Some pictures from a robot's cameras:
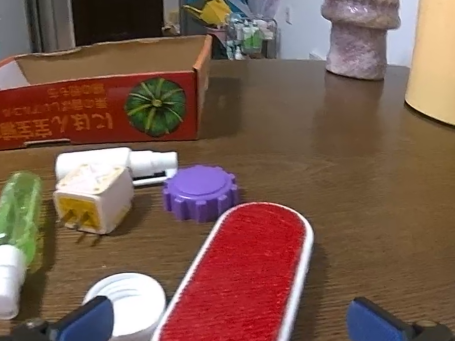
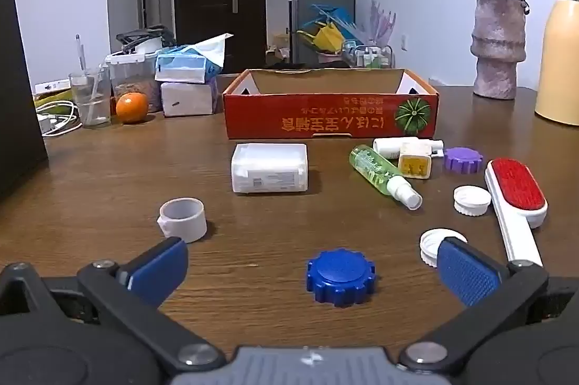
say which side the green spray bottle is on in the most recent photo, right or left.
right
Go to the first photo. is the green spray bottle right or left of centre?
left
